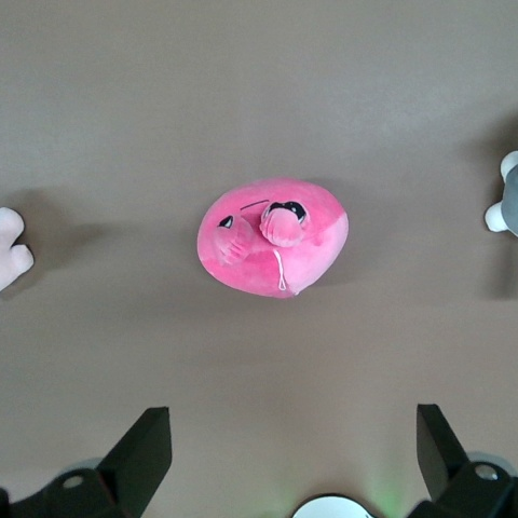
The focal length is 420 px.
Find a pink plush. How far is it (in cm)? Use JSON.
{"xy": [272, 234], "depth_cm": 42.1}
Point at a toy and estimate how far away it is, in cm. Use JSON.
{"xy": [1, 261], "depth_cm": 57.0}
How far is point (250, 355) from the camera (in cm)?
65.3
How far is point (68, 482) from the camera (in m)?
0.102
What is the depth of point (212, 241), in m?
0.438
